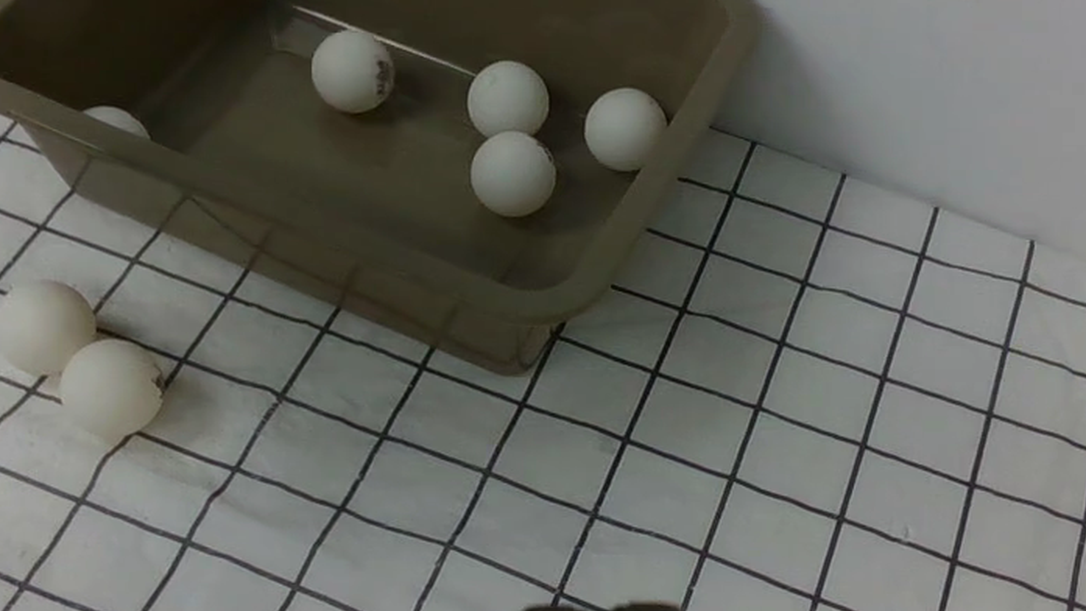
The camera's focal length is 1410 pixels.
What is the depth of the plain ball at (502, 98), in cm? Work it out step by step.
Real span: about 4.0 cm
Endpoints: (468, 98), (549, 98)
Span in the image = 549 - 468 = 81 px
Distance = focal length * real span / span in the image = 1410 * 4.0 / 81 = 69.6 cm
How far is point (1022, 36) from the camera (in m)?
0.622
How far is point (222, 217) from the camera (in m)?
0.622
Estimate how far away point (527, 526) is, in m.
0.584
